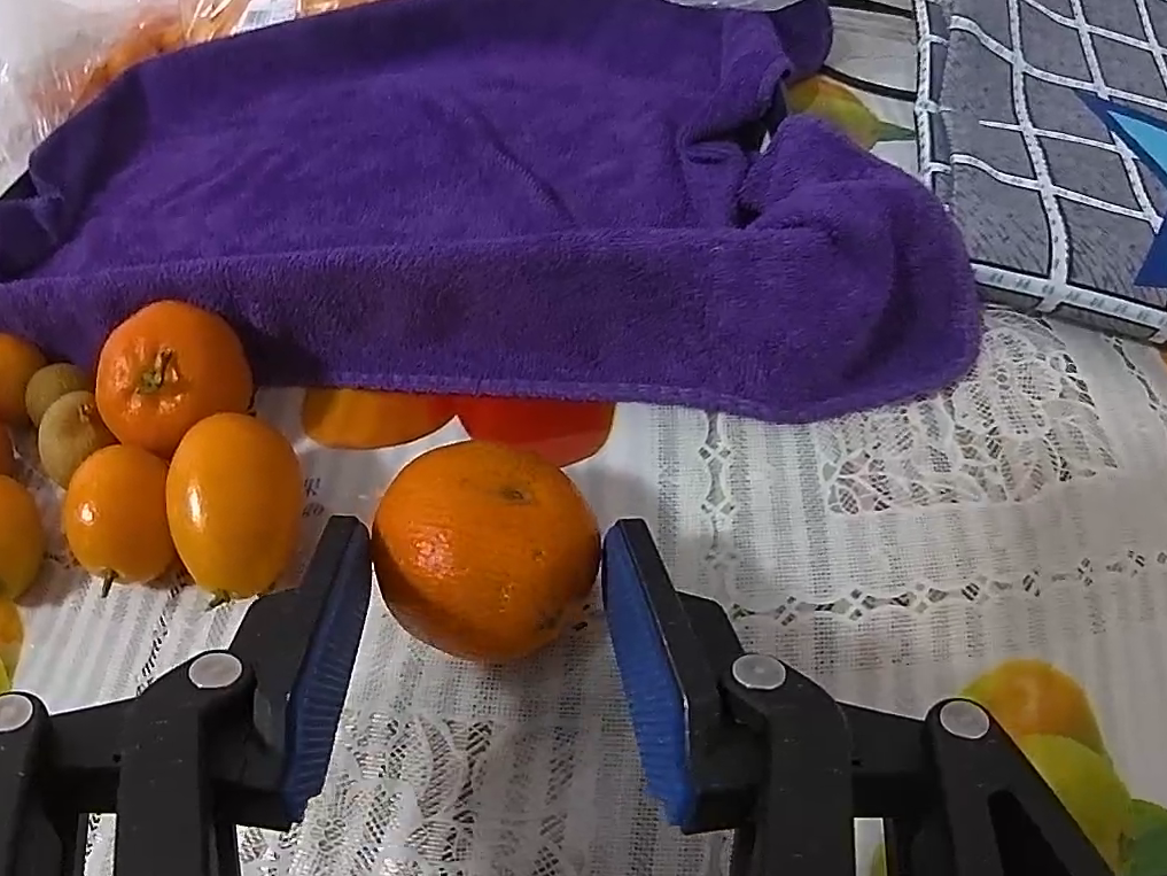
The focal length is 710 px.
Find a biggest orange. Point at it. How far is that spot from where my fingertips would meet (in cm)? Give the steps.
Where the fingertips would meet: at (492, 551), depth ≈ 12.9 cm
Biggest orange: at (482, 536), depth ≈ 10.3 cm
Ahead = object depth - fingertip depth = 10.3 - 12.9 = -2.6 cm
Right of the fingertips ≈ -0.2 cm
Down from the fingertips ≈ -1.0 cm
Distance = sqrt(ahead^2 + right^2 + down^2) = sqrt((-2.6)^2 + (-0.2)^2 + (-1.0)^2) = 2.8 cm
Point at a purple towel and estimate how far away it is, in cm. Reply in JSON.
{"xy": [527, 184], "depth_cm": 21.7}
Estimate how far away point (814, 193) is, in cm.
14.0
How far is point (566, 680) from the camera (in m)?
0.121
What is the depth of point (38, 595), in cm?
15.7
